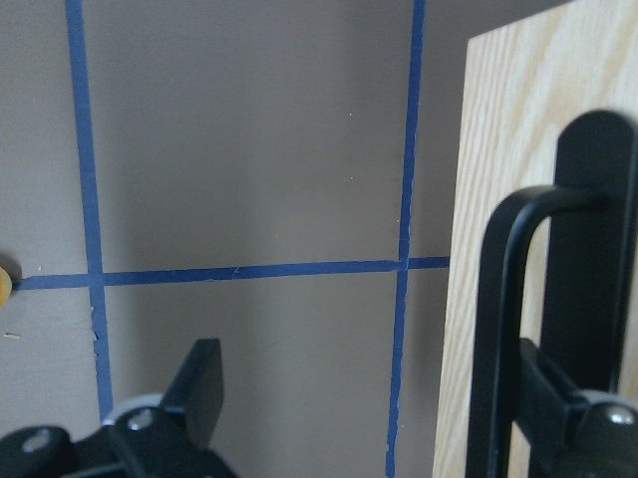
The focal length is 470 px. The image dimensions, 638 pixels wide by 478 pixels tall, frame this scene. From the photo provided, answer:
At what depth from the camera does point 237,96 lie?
33.4 cm

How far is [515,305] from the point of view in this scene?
5.05 inches

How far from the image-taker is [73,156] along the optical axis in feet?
1.036

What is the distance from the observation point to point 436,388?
0.430m

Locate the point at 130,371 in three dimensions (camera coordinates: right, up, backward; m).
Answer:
(-0.151, -0.103, -0.356)

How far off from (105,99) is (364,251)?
0.721 feet

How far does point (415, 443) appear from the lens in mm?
437

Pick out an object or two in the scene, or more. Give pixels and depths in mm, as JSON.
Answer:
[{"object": "handle", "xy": [495, 328], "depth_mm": 131}]

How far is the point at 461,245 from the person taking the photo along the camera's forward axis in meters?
0.206

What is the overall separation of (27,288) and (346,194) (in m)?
0.240

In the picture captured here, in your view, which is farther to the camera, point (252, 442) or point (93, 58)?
point (252, 442)

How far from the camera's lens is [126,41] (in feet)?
1.015

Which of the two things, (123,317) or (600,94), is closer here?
(600,94)

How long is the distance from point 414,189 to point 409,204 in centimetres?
1.3

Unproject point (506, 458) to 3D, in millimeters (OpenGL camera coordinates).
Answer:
(52, -64, -133)

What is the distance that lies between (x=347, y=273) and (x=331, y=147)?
10.3 centimetres

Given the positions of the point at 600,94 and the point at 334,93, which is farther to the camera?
the point at 334,93

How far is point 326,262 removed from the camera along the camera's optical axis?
37.8 centimetres
